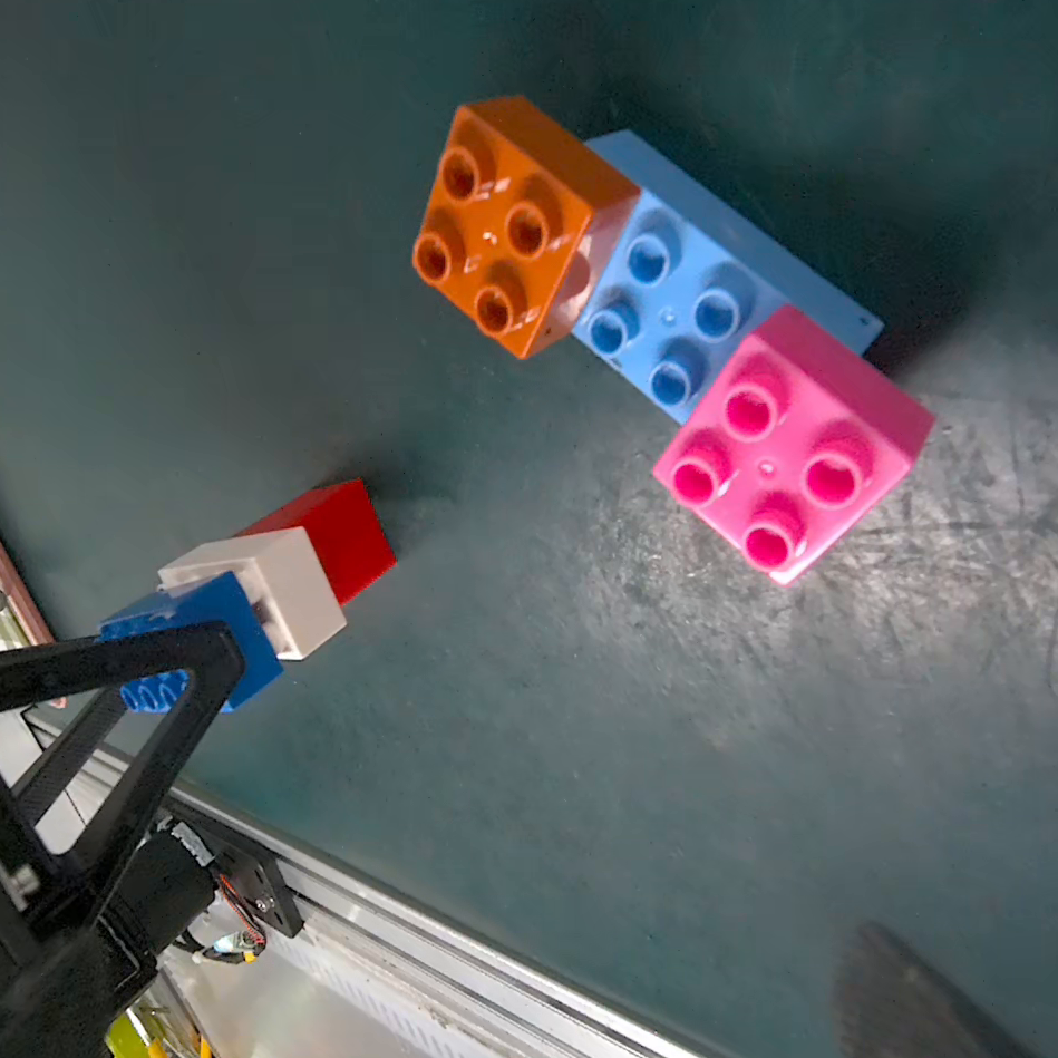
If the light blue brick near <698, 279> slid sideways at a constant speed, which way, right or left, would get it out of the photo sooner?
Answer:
right
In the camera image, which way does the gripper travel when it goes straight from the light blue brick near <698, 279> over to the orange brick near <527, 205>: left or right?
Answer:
left
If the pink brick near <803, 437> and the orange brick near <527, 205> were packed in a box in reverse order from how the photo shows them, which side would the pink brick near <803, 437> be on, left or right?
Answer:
left
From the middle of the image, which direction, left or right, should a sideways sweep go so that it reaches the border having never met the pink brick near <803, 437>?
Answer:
left
